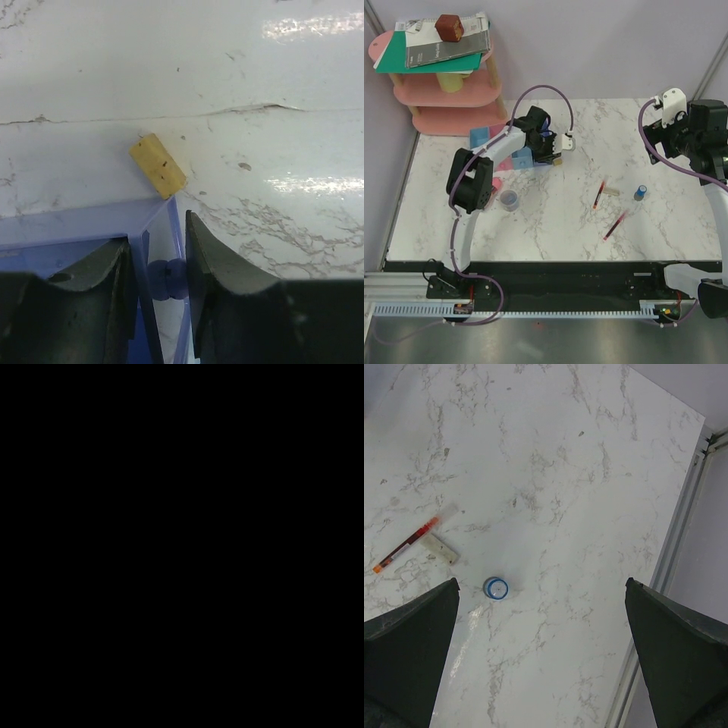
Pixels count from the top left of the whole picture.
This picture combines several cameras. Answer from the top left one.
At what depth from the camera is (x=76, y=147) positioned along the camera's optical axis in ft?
0.569

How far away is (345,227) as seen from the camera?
0.168m

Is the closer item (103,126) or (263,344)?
(263,344)

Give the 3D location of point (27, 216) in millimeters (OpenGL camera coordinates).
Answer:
(-99, -22, -184)

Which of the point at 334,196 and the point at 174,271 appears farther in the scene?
the point at 334,196

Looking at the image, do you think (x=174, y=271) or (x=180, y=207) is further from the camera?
(x=180, y=207)

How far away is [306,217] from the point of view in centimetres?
16.9

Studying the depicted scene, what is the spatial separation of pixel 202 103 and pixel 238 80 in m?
0.021

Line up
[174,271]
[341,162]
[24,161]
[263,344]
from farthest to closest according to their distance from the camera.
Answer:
[24,161], [341,162], [174,271], [263,344]

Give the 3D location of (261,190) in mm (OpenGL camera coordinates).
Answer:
(44, -5, -168)

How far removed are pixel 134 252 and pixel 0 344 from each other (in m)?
0.075

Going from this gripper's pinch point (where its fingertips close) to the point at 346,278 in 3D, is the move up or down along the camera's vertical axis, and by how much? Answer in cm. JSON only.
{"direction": "down", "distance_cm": 3.6}

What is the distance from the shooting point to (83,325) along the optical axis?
0.177 ft

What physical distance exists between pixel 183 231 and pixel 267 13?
0.123 metres

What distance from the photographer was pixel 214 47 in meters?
0.151

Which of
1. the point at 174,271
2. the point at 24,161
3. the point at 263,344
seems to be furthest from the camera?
the point at 24,161

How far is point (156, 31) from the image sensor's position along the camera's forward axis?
15.2 cm

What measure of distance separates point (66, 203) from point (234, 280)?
0.144 meters

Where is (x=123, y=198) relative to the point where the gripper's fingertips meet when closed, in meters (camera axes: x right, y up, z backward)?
(-0.026, 0.009, -0.030)

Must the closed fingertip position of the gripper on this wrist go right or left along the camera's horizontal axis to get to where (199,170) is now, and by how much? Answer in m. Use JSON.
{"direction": "right", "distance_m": 0.020}

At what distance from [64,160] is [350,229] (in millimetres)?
169

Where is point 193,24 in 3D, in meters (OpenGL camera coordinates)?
(0.005, 0.079, -0.150)

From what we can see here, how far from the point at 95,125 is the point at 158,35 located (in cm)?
5.9

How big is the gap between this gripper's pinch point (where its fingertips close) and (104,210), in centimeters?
3.7

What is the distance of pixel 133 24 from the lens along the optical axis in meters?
0.152

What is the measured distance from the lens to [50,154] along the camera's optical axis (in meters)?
0.176

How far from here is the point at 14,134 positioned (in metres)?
0.176
